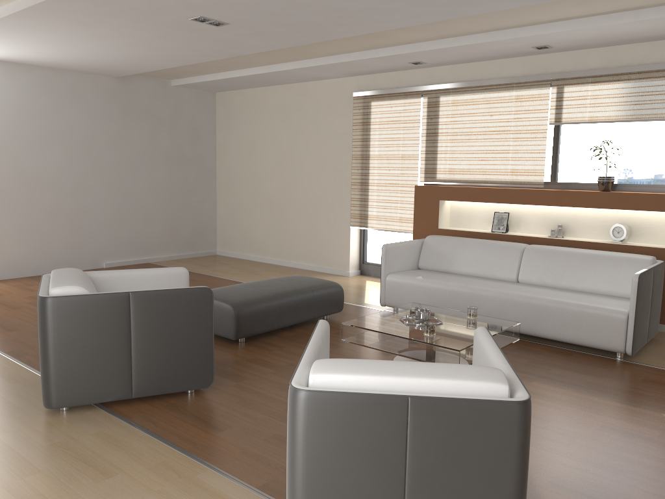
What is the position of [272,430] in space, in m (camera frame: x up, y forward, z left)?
(-0.93, 2.97, 0.31)

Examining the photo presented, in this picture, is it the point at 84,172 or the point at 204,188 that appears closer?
the point at 84,172

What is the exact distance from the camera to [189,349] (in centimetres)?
332

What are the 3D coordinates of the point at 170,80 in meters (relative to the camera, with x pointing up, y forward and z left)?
(2.41, 8.22, 2.31)

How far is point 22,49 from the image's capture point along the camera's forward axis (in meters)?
5.89

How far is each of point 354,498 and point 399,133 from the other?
5.43 meters

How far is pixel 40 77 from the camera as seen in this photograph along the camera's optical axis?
6.88 meters

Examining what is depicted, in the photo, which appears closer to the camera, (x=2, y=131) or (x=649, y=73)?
(x=649, y=73)

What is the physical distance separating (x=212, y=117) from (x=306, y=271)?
2.98 m

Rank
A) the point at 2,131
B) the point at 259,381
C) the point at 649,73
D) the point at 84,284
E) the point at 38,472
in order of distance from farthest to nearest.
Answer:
the point at 2,131, the point at 649,73, the point at 259,381, the point at 84,284, the point at 38,472

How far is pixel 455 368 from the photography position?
1864 mm

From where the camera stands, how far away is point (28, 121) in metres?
6.83

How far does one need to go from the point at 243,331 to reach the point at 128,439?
1.59m

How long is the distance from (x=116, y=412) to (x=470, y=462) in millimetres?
2149

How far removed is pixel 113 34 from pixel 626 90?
461 cm

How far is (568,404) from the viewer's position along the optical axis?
3.39m

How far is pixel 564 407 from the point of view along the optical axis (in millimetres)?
3342

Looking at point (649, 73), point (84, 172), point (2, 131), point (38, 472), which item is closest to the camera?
point (38, 472)

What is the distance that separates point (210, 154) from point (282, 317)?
4.90 meters

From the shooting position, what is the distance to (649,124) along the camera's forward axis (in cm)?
530

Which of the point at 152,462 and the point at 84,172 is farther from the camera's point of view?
the point at 84,172

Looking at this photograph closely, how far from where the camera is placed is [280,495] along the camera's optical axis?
7.81 ft

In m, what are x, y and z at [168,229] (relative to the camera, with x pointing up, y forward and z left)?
(0.29, 8.45, 2.41)
